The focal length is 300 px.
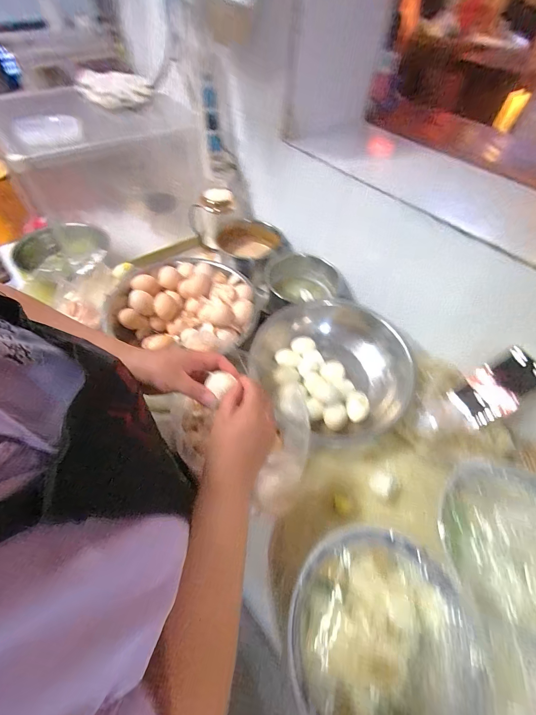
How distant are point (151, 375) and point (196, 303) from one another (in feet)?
0.94

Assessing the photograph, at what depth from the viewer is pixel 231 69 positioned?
25.91 inches

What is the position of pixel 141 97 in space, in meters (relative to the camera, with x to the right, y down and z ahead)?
(-0.356, -0.732, 0.841)

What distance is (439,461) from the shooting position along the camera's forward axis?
19.10 inches

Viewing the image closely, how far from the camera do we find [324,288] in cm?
75.9

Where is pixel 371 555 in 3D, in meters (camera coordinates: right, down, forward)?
(0.136, 0.261, 0.393)

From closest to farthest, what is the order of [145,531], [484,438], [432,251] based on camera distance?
1. [145,531]
2. [484,438]
3. [432,251]

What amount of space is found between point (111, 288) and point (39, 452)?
0.50m

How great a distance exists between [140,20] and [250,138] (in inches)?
16.91

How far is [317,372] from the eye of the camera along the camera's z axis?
58.7cm

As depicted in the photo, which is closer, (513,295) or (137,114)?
(513,295)

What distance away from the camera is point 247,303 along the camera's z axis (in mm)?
589

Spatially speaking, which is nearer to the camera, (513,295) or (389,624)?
(389,624)

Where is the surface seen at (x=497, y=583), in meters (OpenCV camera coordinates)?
(0.266, 0.262, 0.347)

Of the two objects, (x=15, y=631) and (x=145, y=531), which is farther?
(x=145, y=531)

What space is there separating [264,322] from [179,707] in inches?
21.23

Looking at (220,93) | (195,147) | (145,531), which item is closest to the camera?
(145,531)

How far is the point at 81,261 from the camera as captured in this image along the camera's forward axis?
55.6 cm

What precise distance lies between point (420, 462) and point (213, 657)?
397mm

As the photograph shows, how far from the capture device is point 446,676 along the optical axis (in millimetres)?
306

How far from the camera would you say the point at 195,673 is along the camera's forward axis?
230mm

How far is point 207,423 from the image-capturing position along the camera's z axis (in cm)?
49.4

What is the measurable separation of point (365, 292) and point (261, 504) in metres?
0.66
